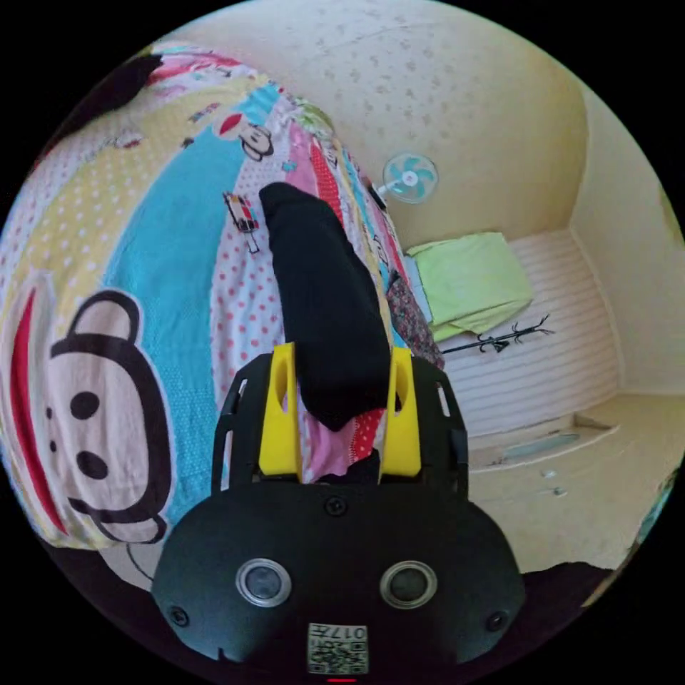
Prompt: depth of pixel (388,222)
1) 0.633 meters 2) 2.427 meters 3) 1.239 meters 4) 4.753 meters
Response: 3

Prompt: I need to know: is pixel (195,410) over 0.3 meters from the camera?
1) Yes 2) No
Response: 2

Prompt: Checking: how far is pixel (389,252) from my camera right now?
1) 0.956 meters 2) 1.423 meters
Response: 1

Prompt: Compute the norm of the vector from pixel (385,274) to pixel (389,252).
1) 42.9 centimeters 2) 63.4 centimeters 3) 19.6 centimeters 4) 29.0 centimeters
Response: 4

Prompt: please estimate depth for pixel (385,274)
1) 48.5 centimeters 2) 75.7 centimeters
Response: 2

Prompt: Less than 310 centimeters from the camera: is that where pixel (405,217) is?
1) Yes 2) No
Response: 1

